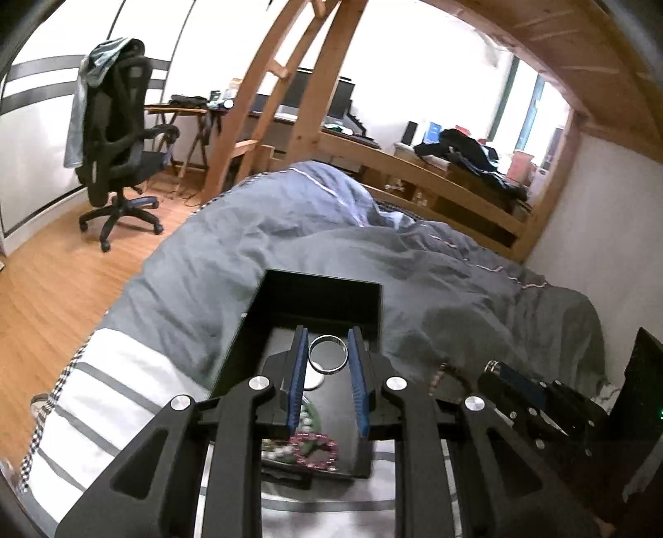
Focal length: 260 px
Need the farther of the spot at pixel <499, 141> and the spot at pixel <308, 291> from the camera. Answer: The spot at pixel <499, 141>.
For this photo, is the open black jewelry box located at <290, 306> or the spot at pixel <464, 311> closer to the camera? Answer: The open black jewelry box located at <290, 306>.
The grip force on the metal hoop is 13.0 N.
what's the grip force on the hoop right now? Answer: The grip force on the hoop is 13.0 N.
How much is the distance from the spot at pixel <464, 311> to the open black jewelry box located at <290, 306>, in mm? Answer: 243 millimeters.
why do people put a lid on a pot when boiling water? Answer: A lid traps heat and steam, so the water boils faster.
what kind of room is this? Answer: a bedroom
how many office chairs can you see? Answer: just one
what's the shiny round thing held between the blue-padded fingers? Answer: It's a plain silver-coloured ring or hoop.
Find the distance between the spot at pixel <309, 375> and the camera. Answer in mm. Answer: 233 millimeters.
